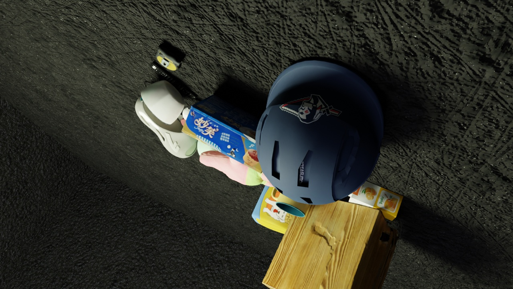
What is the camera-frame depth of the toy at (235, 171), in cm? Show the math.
Edges: (202, 153), (271, 187)
Physical size across the view ≈ 22.1 cm
Size in pixels = √((271 - 202)² + (187 - 153)²) = 77 px
Focal length ≈ 370 px
Depth = focal length · physical size / size in pixels = 370 · 22.1 / 77 = 106.2 cm
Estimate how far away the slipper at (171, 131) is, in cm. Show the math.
Edges: (138, 97), (191, 156)
Physical size across the view ≈ 24.3 cm
Size in pixels = √((191 - 138)² + (156 - 97)²) = 79 px
Depth = focal length · physical size / size in pixels = 370 · 24.3 / 79 = 113.8 cm
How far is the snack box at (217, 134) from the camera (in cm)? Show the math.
Edges: (183, 127), (261, 170)
Physical size across the view ≈ 21.1 cm
Size in pixels = √((261 - 183)² + (170 - 127)²) = 89 px
Depth = focal length · physical size / size in pixels = 370 · 21.1 / 89 = 87.7 cm
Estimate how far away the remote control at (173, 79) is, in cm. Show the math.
Edges: (150, 64), (197, 100)
Physical size across the view ≈ 15.6 cm
Size in pixels = √((197 - 150)² + (100 - 64)²) = 59 px
Depth = focal length · physical size / size in pixels = 370 · 15.6 / 59 = 97.8 cm
